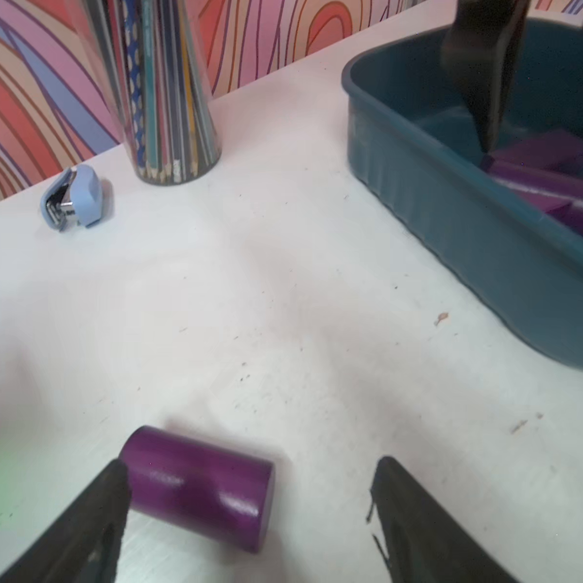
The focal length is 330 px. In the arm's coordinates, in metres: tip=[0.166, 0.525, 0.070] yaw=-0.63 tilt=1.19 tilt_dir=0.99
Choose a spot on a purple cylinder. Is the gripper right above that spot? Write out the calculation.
Purple cylinder: at (198, 486)
Going straight down, the gripper lands at: (261, 501)
Offset right in the image ≈ -0.024 m
Offset up in the image ≈ 0.005 m
Image right, in the arm's axes = (cos(yaw), sin(yaw)) = (cos(-0.63), sin(-0.63)) = (0.808, -0.589)
Image up, in the arm's axes = (-sin(yaw), cos(yaw)) = (0.589, 0.808)
Move = offset right × image right + offset up × image up = -0.024 × (0.808, -0.589) + 0.005 × (0.589, 0.808) = (-0.016, 0.018) m
Goal = tip + move = (0.166, 0.525) + (-0.016, 0.018) = (0.150, 0.543) m
Distance to move = √((-0.016)² + 0.018²) = 0.024 m
Lined up (within 0.02 m)? 0.024 ≥ 0.02, so no
